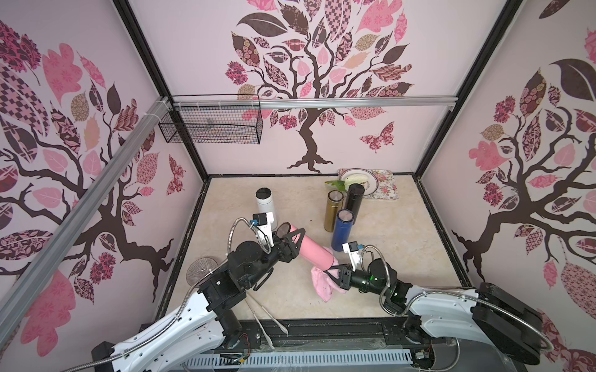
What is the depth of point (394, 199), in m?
1.120
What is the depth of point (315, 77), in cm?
88.7
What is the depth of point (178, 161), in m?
0.999
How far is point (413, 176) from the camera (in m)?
1.245
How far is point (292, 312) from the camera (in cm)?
80.2
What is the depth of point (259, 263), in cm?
49.7
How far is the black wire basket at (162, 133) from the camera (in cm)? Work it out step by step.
True size ≈ 8.0 cm
Edge pixels: (158, 123), (166, 143)
Apparent size = √((166 - 158)² + (143 - 123)²) = 22 px
Focal length ≈ 230 px
Distance = focal length × true size / apparent size = 230 × 8.0 / 22 = 83.6 cm
